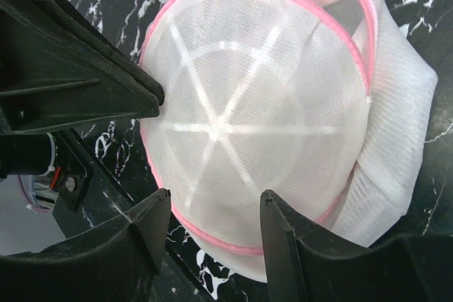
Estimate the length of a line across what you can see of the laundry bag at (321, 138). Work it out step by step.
Real size ≈ 16.7 cm
Endpoints: (142, 138), (424, 138)
Size in pixels = 424 - 142 = 282 px
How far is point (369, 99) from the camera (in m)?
0.155
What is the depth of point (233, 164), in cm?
16.8
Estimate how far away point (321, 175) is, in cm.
16.2
